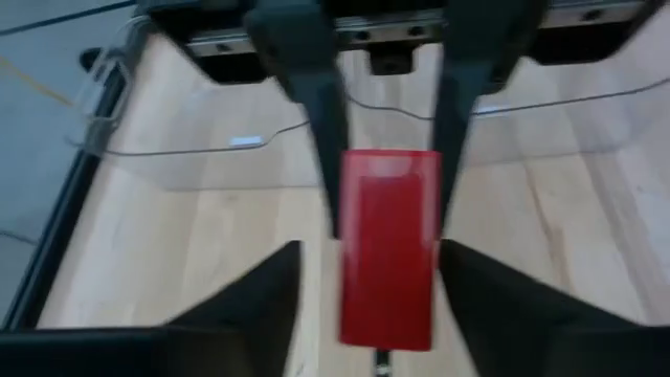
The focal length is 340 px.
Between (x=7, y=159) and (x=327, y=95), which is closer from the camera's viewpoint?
(x=327, y=95)

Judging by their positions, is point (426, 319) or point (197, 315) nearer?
point (197, 315)

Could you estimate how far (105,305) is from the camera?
1.118ft

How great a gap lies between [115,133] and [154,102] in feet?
0.217

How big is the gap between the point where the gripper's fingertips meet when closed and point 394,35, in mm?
84

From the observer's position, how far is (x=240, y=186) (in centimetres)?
36.4

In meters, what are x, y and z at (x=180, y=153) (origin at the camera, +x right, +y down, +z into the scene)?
(-0.137, -0.033, 0.295)

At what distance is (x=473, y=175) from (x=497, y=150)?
3.4 cm

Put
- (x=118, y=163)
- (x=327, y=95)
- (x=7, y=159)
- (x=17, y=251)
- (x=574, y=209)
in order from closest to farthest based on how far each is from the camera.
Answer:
(x=327, y=95) < (x=574, y=209) < (x=118, y=163) < (x=17, y=251) < (x=7, y=159)

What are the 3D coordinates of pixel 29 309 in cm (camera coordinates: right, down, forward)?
(-31.8, 12.1, 34.6)

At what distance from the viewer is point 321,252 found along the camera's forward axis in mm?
311

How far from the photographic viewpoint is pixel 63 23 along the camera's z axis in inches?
97.70

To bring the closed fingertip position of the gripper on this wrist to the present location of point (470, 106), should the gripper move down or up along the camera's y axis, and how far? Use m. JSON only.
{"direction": "up", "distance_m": 0.048}

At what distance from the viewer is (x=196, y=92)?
0.451 metres

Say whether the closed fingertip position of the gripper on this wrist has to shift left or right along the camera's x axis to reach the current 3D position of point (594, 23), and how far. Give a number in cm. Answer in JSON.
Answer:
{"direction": "right", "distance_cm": 8.7}

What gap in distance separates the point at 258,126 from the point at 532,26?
0.327 meters

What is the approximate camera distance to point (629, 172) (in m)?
0.280

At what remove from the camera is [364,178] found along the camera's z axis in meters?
0.102

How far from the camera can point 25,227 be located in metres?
1.619

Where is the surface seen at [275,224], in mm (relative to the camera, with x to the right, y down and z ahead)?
(-61, 32, 336)

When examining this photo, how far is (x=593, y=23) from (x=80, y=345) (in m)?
0.173

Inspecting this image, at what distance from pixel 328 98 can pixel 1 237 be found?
2231 mm

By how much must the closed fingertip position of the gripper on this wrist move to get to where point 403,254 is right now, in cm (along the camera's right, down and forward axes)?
(0.9, -0.1, -1.0)

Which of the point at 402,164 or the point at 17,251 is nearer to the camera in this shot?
the point at 402,164

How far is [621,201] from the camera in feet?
0.888

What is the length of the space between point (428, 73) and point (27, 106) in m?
2.690

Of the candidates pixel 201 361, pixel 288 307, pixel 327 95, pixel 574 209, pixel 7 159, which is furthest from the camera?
pixel 7 159
